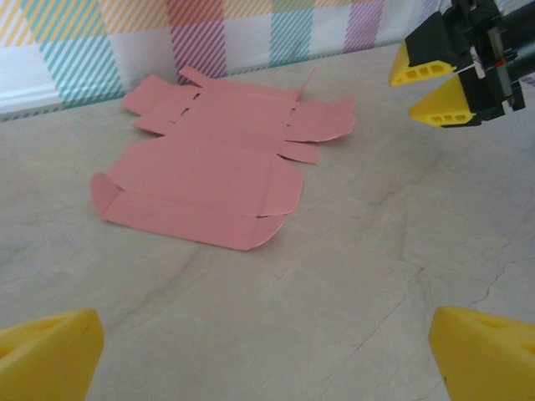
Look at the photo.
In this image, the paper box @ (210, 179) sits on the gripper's left.
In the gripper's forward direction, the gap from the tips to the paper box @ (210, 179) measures 269 mm.
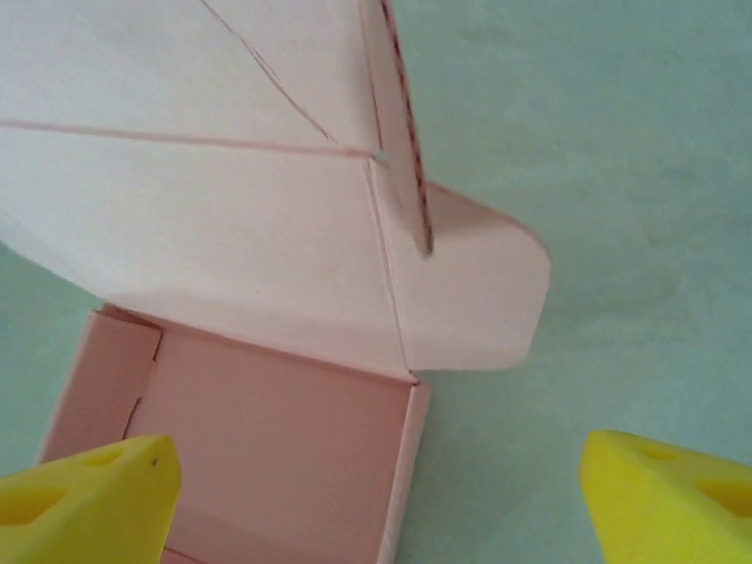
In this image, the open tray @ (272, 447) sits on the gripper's left.
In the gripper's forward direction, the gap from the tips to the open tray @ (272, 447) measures 91 mm.
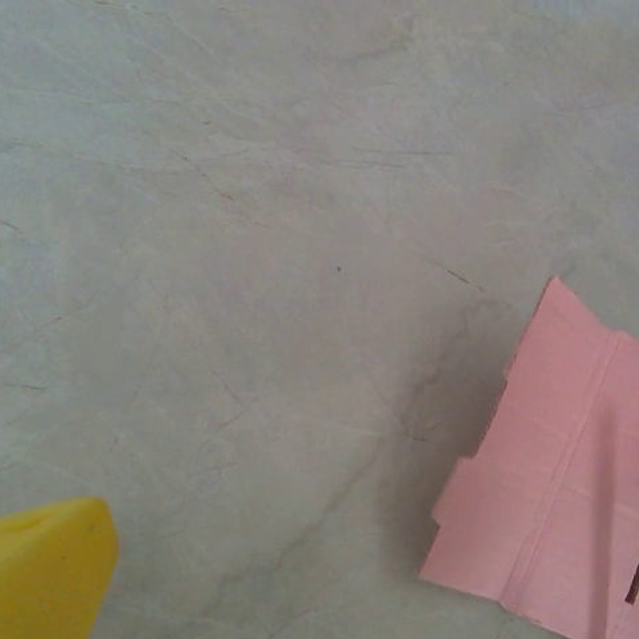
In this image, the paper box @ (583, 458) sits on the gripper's right.
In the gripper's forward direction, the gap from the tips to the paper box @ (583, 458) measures 66 mm.
